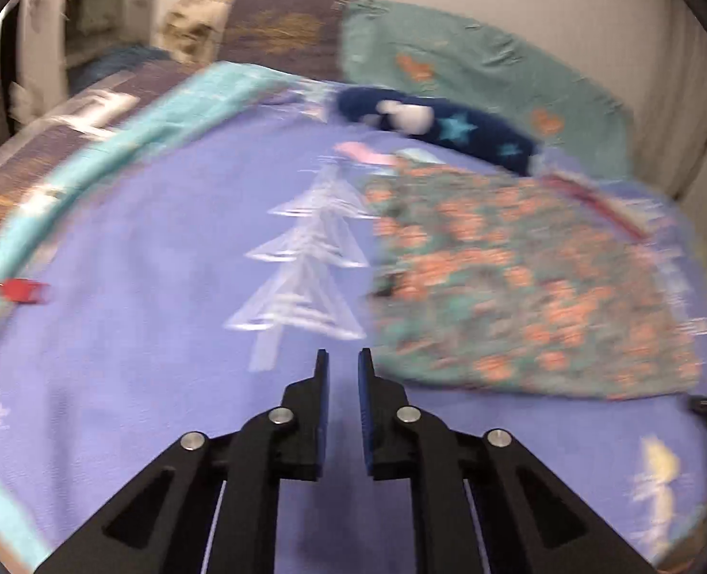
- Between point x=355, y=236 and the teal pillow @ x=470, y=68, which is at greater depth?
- the teal pillow @ x=470, y=68
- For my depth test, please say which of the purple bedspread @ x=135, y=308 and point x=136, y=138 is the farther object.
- point x=136, y=138
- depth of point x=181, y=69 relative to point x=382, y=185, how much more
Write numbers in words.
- two hundred thirty-one millimetres
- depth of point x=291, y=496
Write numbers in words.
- one hundred seven millimetres
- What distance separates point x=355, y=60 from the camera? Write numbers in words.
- eight hundred forty-four millimetres
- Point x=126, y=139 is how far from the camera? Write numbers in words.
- two hundred ninety-five millimetres
